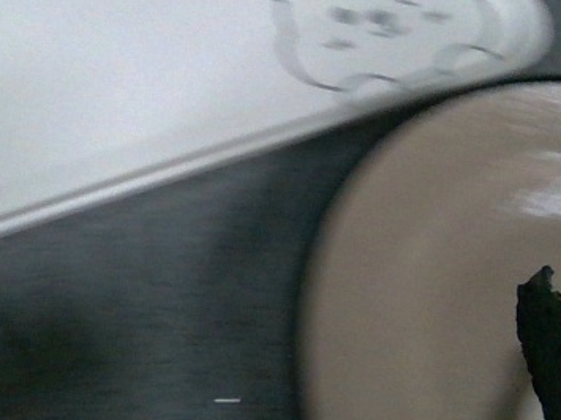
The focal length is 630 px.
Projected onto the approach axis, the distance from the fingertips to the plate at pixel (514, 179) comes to 0.129 m.
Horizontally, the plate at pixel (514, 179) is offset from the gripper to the right.
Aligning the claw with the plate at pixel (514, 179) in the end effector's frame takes 0.114 m right and 0.053 m down.
